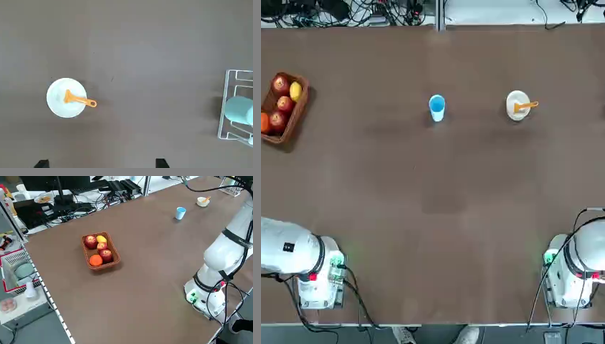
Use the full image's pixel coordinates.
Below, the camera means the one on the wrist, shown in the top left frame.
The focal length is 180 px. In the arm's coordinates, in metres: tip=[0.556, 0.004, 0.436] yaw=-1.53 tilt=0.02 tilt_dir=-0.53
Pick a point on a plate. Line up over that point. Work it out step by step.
Plate: pixel (56, 100)
Spot straight below the gripper: (110, 100)
Gap right in the image ≈ -0.169 m
Gap up in the image ≈ 0.005 m
Image right, in the arm's axes = (cos(yaw), sin(yaw)) = (cos(-1.53), sin(-1.53)) = (0.041, -0.999)
Image up, in the arm's axes = (-sin(yaw), cos(yaw)) = (0.999, 0.041)
Move = gap right * image right + gap up * image up = -0.169 * (0.041, -0.999) + 0.005 * (0.999, 0.041) = (-0.002, 0.169) m
Target = tip + move = (0.556, 0.004) + (-0.002, 0.169) = (0.554, 0.173) m
Length of the move = sqrt((-0.002)^2 + 0.169^2) = 0.169 m
Lined up already (within 0.02 m)? 0.169 >= 0.02, so no
